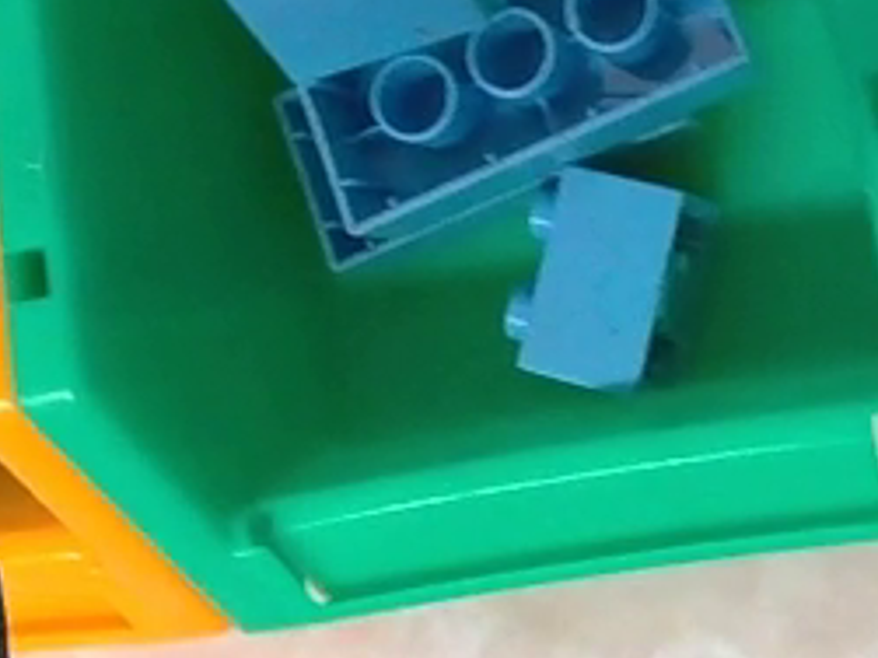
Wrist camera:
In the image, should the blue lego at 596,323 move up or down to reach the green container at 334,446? Down.
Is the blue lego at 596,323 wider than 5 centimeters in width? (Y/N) N.
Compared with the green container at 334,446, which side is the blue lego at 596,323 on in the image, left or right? Right.
